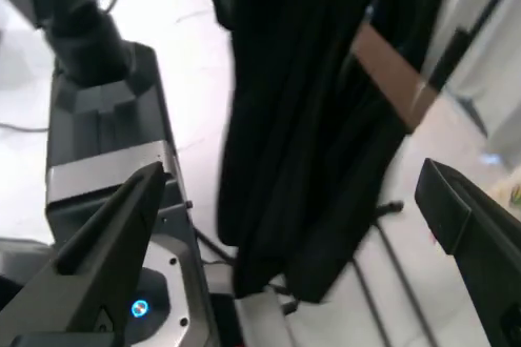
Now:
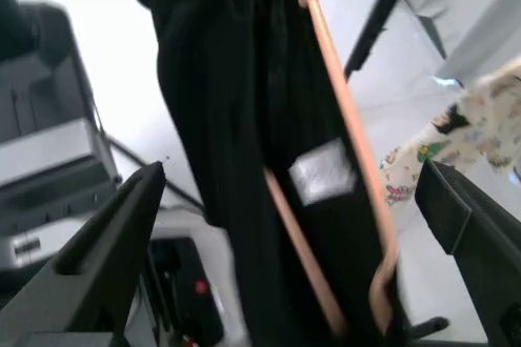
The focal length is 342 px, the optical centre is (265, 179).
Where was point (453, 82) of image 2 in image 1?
[497, 160]
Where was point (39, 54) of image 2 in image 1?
[127, 80]
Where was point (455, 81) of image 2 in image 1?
[499, 159]
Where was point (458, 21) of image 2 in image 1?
[499, 100]
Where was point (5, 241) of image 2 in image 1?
hidden
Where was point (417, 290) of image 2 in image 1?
out of view
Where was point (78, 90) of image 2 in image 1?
[159, 116]
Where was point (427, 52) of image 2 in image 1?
[469, 131]
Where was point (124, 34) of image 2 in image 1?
[178, 100]
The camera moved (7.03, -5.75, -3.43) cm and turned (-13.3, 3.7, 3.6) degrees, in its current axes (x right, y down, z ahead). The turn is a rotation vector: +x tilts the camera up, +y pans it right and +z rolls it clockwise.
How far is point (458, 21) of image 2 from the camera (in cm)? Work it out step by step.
In image 1: (499, 100)
Lens distortion: small
With the camera's turn undone = (499, 100) rotated by (13.3, -3.7, -3.6) degrees = (479, 0)
Disparity in x = 479 − 458 = 21 px
Pixels from centre = 479 − 265 = 214 px
Depth = (focal length × move right − pixels from centre × move ahead) ÷ disparity = (342 × 7.03 − 214 × (-3.43)) ÷ 21 = (2404.26 − (-734.02)) ÷ 21 = 3138.28 ÷ 21 = 149.4 cm
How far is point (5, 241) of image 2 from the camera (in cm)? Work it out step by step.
In image 1: hidden, so can't triangulate
Estimated depth ≈ 37.9 cm
